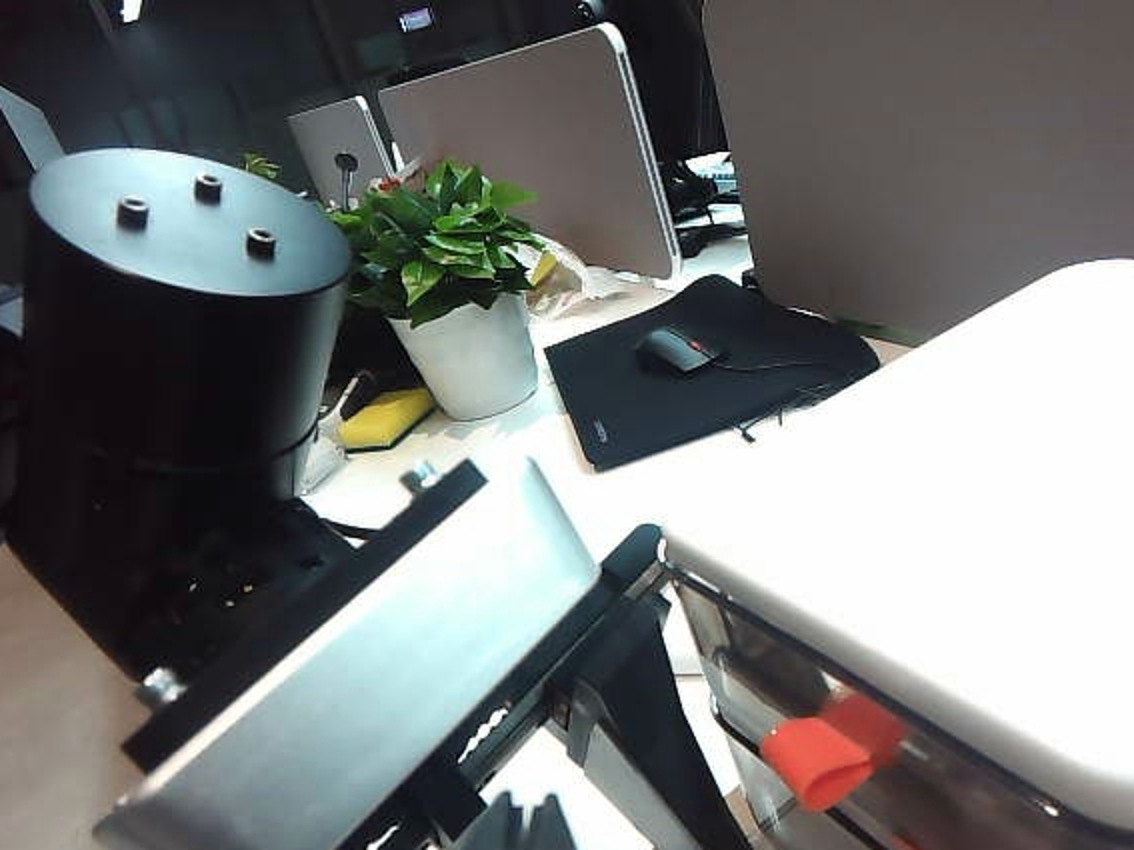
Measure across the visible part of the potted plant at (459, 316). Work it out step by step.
Real span ≈ 26.0 cm
Edges: (426, 177), (483, 417)
Span in pixels = √((483 - 426)² + (417 - 177)²) = 247 px
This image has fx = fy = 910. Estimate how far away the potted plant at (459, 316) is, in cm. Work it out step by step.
Distance from the camera = focal length · real span / span in pixels = 910 · 26.0 / 247 = 95.8 cm
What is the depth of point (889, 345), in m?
0.874
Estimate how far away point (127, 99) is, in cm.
422.1
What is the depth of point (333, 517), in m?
0.890
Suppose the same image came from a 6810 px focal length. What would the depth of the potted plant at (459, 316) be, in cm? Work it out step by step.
Distance from the camera = focal length · real span / span in pixels = 6810 · 26.0 / 247 = 716.8 cm
